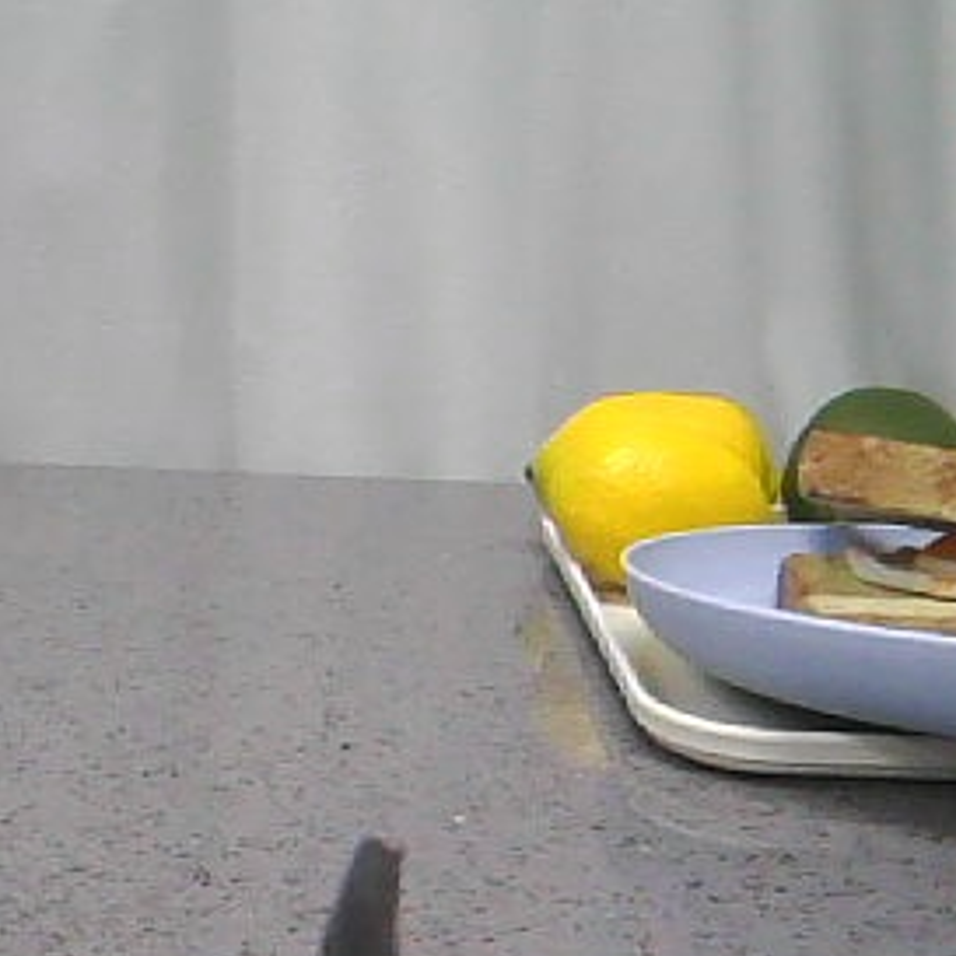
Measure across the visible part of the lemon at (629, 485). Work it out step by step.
Real size ≈ 8.4 cm
Endpoints: (553, 523), (757, 423)
Size in the image = √((757 − 553)² + (523 − 423)²) = 227 px
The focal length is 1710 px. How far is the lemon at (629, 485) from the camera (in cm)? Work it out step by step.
Depth = focal length × real size ÷ size in the image = 1710 × 8.4 ÷ 227 = 63.3 cm
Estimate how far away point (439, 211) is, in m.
0.743
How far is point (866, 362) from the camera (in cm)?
77.2
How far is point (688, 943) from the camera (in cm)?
35.9
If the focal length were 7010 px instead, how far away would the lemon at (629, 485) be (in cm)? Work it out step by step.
Depth = focal length × real size ÷ size in the image = 7010 × 8.4 ÷ 227 = 259.4 cm
